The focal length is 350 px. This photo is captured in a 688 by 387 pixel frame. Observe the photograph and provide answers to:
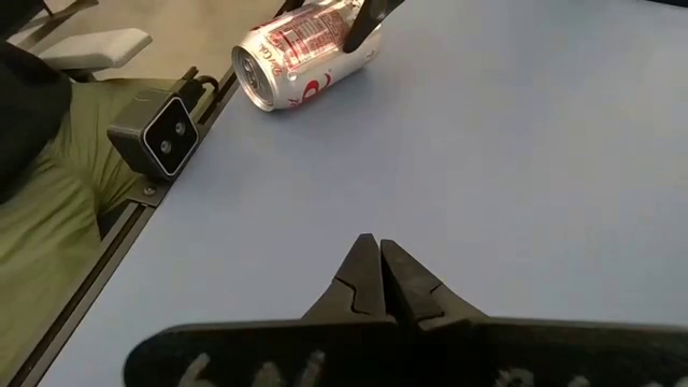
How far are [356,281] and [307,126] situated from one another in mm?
236

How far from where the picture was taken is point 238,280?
0.731 ft

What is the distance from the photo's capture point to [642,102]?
0.33 metres

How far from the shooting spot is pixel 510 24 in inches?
15.44

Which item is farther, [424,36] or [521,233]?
[424,36]

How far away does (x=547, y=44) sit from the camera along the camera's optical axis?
1.230 ft

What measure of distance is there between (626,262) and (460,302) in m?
0.25

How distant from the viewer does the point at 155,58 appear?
1.61 meters

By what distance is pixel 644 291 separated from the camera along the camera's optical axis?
0.759 ft

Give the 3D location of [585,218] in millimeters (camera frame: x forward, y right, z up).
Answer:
(260, 179, -18)

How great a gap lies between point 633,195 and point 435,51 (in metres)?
0.22

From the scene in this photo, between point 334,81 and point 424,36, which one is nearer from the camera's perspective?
point 334,81

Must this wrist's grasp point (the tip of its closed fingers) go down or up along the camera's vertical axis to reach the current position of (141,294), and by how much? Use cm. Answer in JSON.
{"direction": "down", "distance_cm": 4.3}

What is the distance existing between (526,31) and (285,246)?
35.8cm

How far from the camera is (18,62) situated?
0.45 m

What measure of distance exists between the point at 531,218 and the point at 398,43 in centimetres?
22.0

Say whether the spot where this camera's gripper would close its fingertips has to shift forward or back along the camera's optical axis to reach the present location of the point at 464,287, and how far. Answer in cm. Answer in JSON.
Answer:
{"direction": "forward", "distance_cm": 11.8}

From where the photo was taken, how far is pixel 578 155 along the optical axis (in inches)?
11.56

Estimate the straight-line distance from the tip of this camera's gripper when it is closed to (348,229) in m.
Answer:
0.14

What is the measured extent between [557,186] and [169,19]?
205.0cm

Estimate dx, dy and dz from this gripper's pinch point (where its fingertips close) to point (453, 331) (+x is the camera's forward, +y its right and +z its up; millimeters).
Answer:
(-57, 5, -2)

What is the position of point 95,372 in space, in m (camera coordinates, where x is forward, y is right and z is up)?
(0.191, -0.140, -0.098)

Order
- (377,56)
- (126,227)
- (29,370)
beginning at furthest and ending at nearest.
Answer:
(377,56) → (126,227) → (29,370)

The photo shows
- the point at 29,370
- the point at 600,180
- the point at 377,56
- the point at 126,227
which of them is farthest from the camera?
the point at 377,56

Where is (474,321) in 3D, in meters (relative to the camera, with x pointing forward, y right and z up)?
(0.048, 0.018, -0.018)

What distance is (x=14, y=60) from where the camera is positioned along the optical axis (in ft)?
1.47

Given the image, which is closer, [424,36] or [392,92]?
[392,92]
